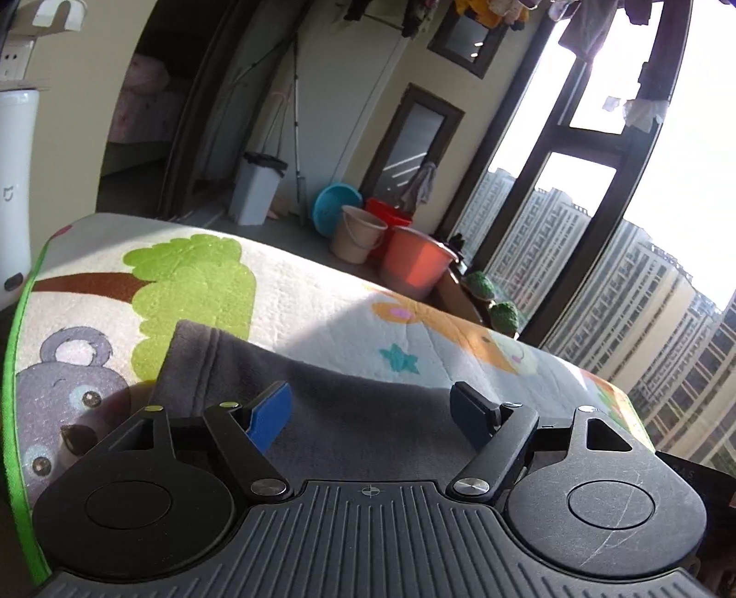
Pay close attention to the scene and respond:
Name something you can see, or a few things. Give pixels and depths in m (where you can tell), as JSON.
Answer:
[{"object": "cartoon play mat", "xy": [321, 299], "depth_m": 0.373}, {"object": "orange bucket", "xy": [416, 267], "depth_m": 1.807}, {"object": "white appliance", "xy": [14, 183]}, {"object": "grey garment", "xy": [331, 395], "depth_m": 0.222}, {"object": "beige bucket", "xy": [361, 232], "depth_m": 1.871}]

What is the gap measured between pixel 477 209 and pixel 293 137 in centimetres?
128.9

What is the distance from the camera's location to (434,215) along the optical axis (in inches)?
93.69

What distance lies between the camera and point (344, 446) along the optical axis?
0.659 ft

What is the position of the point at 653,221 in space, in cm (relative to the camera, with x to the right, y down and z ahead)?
(101.5, -30.3, 88.7)

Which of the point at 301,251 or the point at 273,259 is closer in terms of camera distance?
the point at 273,259

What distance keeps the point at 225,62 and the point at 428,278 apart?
1484mm

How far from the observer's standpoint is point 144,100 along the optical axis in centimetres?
129.5

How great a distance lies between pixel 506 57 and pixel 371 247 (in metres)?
1.728

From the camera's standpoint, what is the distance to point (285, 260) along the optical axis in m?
0.412

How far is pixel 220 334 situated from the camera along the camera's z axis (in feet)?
0.641

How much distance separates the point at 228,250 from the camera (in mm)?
370

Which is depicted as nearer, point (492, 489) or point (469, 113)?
point (492, 489)

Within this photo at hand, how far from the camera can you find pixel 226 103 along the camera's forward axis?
1.722 m

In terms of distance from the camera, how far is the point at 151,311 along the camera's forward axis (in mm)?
236

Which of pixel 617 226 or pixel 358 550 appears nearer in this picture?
pixel 358 550

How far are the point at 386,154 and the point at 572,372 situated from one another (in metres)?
2.028

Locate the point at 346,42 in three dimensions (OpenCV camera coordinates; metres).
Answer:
(-0.143, -1.674, 1.709)
